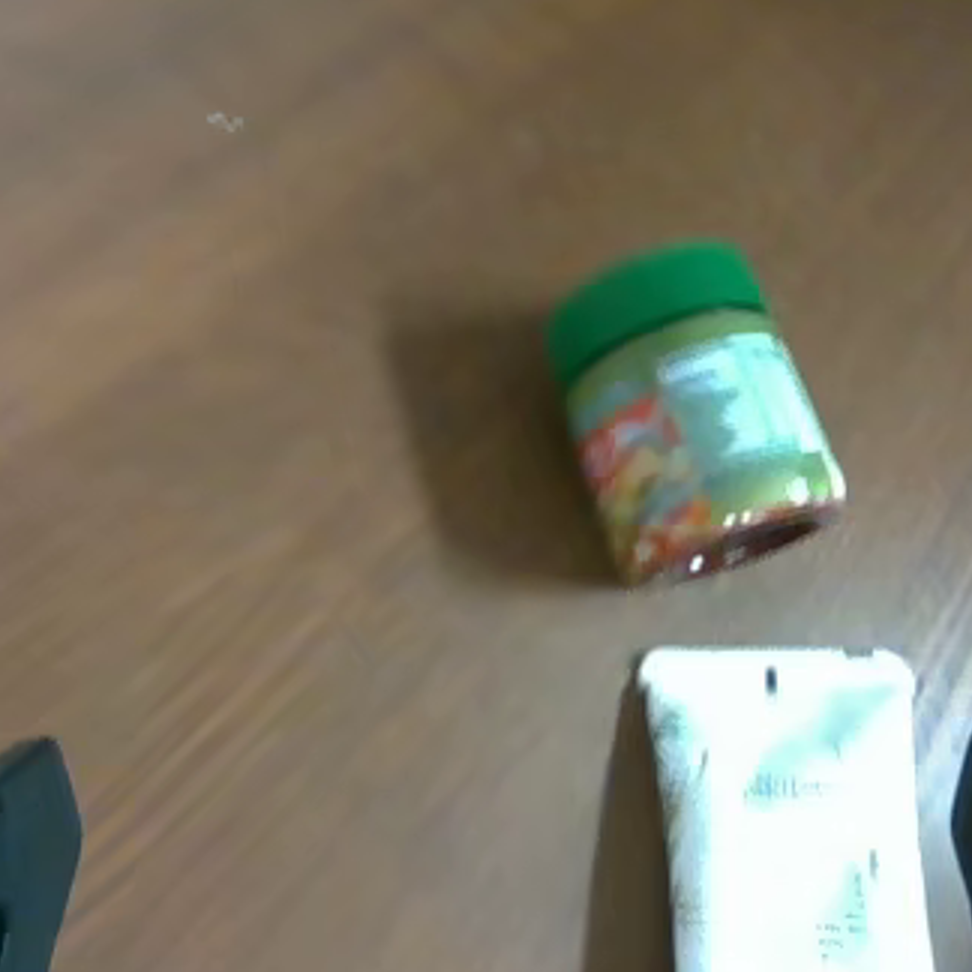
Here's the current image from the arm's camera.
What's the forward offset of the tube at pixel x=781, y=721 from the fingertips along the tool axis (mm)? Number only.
138
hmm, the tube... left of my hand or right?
right
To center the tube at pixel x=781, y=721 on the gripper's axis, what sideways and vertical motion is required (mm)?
72 to the right, then 116 down
